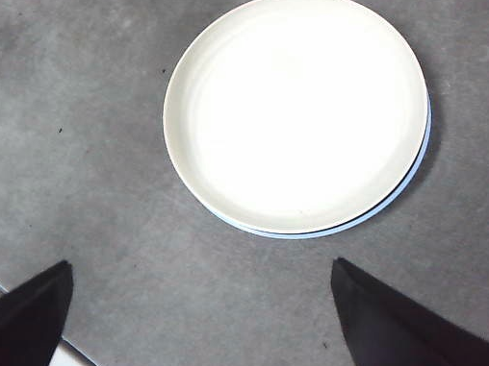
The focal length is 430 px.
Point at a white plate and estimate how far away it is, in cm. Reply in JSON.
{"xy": [295, 109], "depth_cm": 37.0}
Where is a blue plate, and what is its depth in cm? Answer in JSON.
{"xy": [353, 223], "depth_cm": 31.4}
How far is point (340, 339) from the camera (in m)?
0.305
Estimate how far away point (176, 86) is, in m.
0.400
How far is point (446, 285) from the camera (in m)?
0.298
